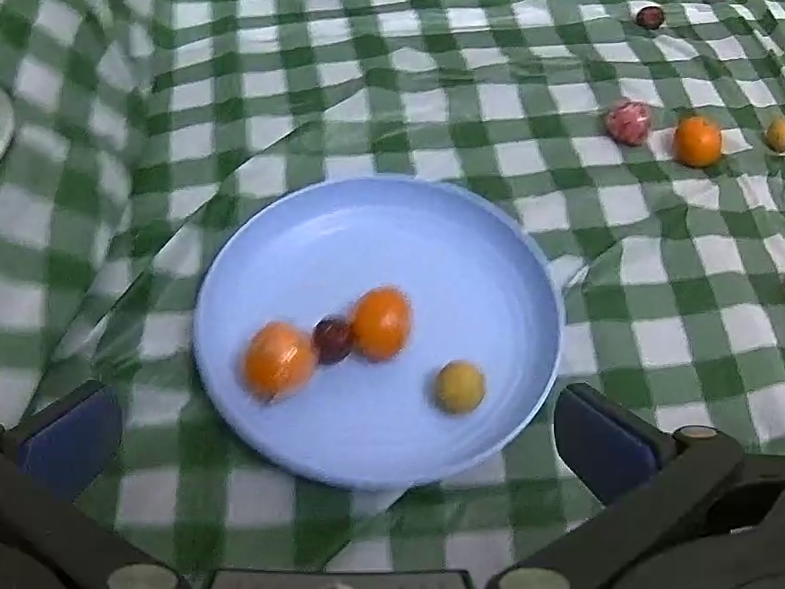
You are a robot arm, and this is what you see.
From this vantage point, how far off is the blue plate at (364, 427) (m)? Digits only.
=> 0.336
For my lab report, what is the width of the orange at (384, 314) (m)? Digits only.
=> 0.031
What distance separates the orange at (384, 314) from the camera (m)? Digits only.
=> 0.350
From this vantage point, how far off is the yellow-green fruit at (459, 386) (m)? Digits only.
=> 0.331
